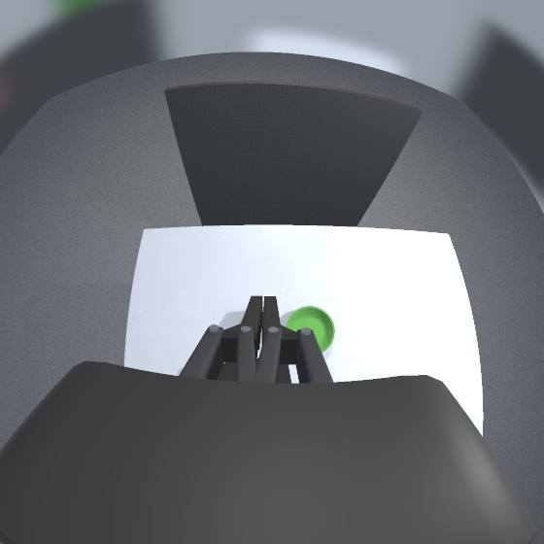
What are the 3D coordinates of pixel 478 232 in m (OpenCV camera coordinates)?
(1.831, -0.349, 1.574)

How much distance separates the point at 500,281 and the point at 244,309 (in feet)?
7.340

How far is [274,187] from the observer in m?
0.802

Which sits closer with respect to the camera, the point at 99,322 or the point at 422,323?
the point at 422,323

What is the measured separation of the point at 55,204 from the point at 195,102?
1927 millimetres

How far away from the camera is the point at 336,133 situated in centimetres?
58.7

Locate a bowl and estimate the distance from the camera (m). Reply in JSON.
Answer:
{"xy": [314, 322], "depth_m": 0.360}

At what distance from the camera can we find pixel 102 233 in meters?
1.339

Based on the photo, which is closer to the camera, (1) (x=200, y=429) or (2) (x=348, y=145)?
(1) (x=200, y=429)

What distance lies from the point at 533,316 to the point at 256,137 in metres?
2.737

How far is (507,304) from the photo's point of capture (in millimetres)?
1316

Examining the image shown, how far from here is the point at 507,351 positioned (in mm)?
1160

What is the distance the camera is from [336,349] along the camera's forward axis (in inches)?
13.71

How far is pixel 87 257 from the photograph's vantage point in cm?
126.3

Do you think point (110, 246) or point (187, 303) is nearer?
point (187, 303)

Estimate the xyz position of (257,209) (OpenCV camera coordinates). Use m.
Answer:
(-0.054, -0.242, 0.911)

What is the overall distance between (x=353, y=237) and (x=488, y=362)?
1.690m

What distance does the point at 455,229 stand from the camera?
1548 mm
